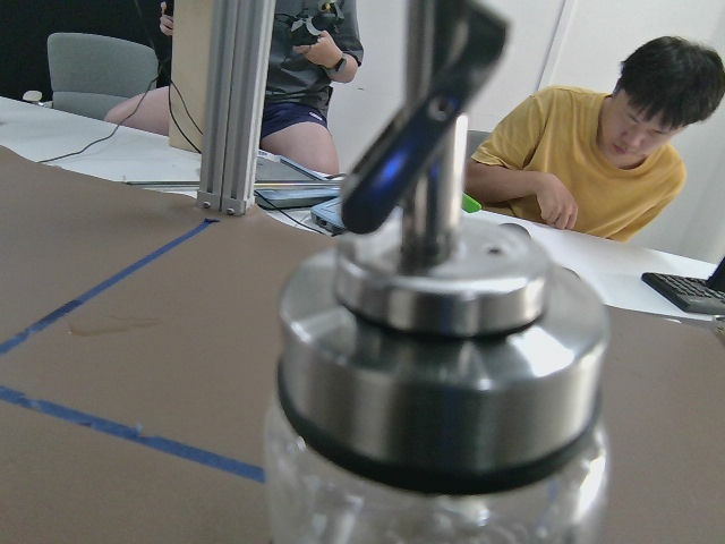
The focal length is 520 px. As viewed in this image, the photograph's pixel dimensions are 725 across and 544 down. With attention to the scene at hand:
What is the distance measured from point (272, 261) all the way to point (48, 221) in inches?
9.67

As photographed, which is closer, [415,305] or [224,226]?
[415,305]

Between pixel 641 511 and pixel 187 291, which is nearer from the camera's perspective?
pixel 641 511

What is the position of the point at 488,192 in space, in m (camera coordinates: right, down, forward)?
(0.332, -0.208, 1.394)

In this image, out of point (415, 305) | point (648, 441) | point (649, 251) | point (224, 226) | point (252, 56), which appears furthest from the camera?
point (649, 251)

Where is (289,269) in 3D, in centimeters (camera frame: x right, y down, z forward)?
(-8.1, -0.1, 56.6)

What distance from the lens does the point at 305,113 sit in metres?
1.597

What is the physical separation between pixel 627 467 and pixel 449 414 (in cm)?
27.3

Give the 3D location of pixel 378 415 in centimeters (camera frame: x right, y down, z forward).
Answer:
(0.5, 4.9, 17.9)

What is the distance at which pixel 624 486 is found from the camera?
1.168 feet

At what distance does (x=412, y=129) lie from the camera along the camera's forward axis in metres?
0.159

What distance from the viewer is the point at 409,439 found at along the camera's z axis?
0.586ft

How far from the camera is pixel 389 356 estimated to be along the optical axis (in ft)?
0.589

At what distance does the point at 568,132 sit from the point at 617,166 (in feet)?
0.493

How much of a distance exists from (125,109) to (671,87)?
1.383 metres

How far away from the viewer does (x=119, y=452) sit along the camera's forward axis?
0.304m

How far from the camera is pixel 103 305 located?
439mm

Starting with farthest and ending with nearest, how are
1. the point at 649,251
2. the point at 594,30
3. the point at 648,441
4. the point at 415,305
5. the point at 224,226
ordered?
the point at 594,30 → the point at 649,251 → the point at 224,226 → the point at 648,441 → the point at 415,305

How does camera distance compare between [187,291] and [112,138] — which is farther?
[112,138]

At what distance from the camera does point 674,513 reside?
34.0 cm

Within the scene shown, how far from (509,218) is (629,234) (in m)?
0.376

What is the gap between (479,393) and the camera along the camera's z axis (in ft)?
0.571

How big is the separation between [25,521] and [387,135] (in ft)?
0.840
